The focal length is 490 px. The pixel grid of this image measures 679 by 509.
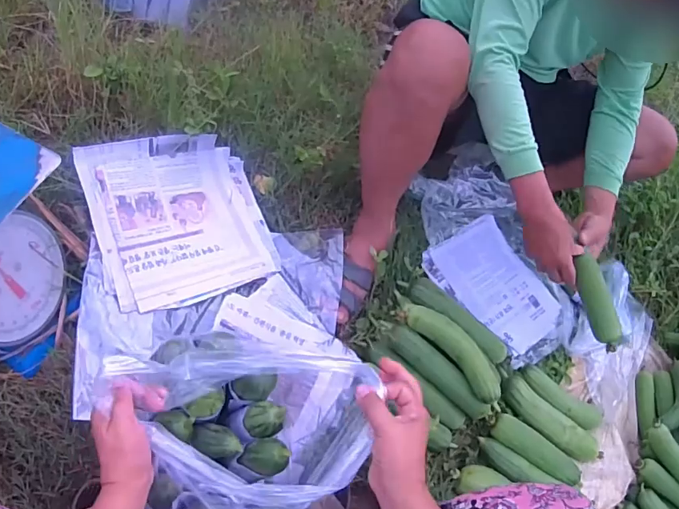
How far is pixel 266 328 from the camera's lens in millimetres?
808

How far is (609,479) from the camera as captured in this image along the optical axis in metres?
0.881

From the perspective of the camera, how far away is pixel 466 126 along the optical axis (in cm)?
83.9

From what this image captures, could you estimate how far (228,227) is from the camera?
34.40 inches

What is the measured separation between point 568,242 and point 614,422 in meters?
0.512

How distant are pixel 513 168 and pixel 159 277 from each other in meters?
0.590

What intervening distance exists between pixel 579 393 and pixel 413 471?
70.3 centimetres

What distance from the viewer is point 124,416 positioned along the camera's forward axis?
404mm

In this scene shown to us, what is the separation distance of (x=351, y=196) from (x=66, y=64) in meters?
0.688

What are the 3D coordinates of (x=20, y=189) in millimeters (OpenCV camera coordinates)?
(-422, -104, 558)

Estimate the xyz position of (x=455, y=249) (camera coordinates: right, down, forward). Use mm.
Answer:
(252, -15, 1053)

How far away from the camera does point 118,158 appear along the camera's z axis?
781 mm

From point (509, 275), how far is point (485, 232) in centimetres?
11.0

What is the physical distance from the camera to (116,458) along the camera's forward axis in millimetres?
388

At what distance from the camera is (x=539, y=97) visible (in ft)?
3.235

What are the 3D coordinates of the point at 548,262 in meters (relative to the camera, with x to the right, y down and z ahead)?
(0.334, 0.003, 0.741)

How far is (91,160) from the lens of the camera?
2.461 ft

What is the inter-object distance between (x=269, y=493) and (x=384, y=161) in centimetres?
55.3
